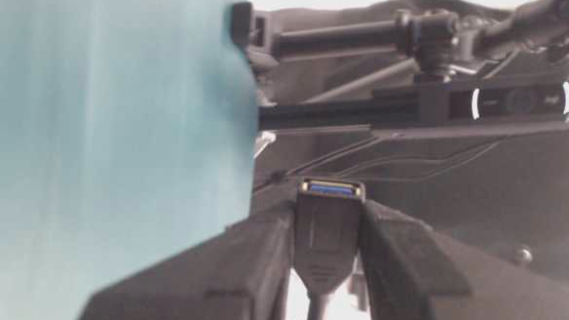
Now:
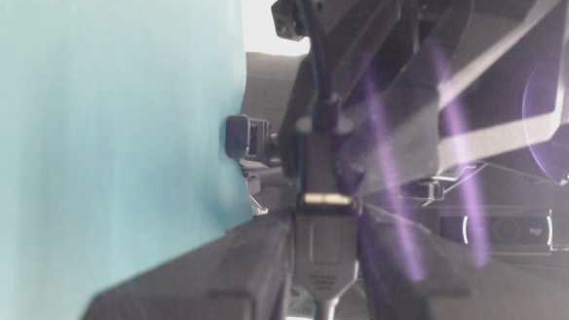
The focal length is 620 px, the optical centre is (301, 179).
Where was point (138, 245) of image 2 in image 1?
[123, 99]
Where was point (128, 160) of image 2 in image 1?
[111, 7]
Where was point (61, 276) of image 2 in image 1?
[29, 98]
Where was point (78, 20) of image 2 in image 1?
out of view
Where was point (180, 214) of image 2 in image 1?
[174, 85]
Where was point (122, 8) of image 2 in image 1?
out of view
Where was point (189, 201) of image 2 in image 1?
[185, 76]
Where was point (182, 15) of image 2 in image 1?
out of view
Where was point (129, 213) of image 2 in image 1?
[111, 62]
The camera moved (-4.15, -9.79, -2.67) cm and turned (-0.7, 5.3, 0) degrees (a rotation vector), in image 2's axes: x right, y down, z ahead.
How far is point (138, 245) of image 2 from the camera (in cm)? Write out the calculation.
Same point in image 1: (123, 99)
Lens distortion: small
Without the rotation = (123, 99) rotated by (0.7, -5.3, 0) degrees = (59, 89)
Parallax in y = 89 - 245 = -156 px
Pixels from centre = 89 - 179 = -90 px
Depth = (focal length · move down - pixels from centre · move ahead) / parallax = (620 · (-9.79) - (-90) · (-2.67)) / (-156) = (-6069.8 - 240.3) / (-156) = -6310.1 / (-156) = 40.4 cm
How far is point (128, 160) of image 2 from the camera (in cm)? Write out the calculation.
Same point in image 1: (111, 7)
Lens distortion: small
Without the rotation = (111, 7) rotated by (0.7, -5.3, 0) degrees = (45, -7)
Parallax in y = -7 - 160 = -167 px
Pixels from centre = -7 - 179 = -186 px
Depth = (focal length · move down - pixels from centre · move ahead) / parallax = (620 · (-9.79) - (-186) · (-2.67)) / (-167) = (-6069.8 - 496.62) / (-167) = -6566.42 / (-167) = 39.3 cm
